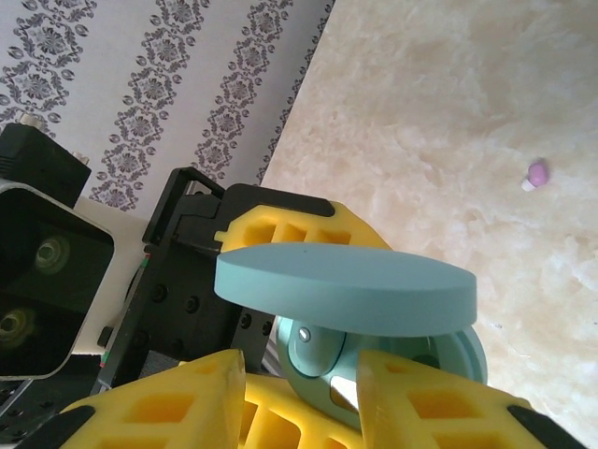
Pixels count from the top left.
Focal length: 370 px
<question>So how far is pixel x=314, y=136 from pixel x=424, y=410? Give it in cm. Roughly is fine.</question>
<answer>54 cm.</answer>
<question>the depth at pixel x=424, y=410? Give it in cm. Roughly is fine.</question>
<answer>7 cm.</answer>
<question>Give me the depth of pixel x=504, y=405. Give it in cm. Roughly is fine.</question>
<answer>6 cm.</answer>
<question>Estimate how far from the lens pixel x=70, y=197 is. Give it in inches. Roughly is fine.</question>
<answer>4 in.</answer>
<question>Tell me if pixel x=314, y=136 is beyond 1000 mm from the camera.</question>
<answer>No.</answer>
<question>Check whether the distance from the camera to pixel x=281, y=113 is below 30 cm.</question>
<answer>No.</answer>
